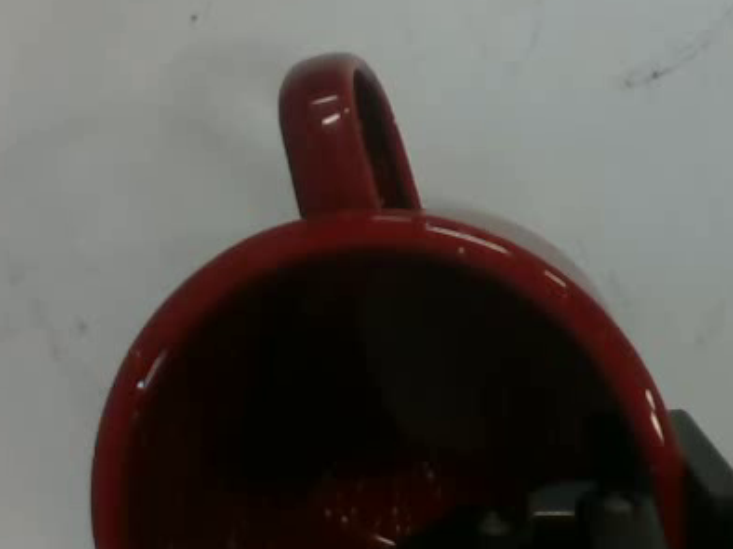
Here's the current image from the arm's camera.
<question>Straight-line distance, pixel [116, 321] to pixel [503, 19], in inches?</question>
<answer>5.0 in</answer>
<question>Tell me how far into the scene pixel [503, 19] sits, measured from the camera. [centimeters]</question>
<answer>27.4 cm</answer>
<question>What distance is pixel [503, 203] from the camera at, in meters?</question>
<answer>0.276 m</answer>
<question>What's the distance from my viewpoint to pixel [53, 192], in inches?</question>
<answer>11.9 in</answer>
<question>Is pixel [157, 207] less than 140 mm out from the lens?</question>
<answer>no</answer>
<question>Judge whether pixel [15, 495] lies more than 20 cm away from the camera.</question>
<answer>yes</answer>
